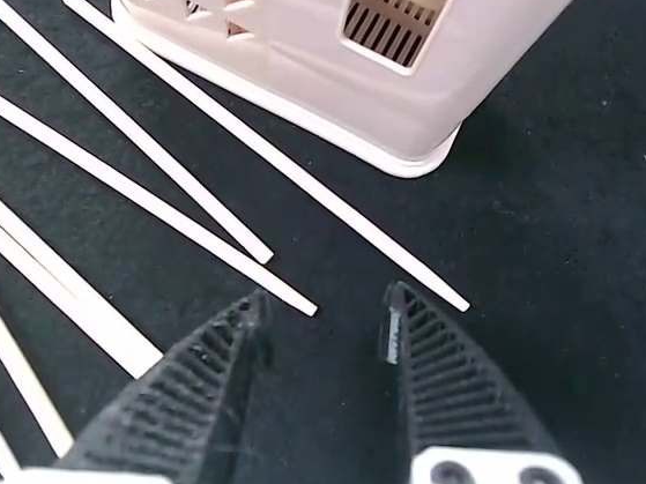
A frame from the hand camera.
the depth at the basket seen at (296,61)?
16.6 cm.
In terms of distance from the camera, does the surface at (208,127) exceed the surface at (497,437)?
Yes.
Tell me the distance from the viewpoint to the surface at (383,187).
19.5 cm.
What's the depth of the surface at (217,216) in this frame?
18.5 cm.
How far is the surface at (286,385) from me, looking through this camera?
17.4 cm.
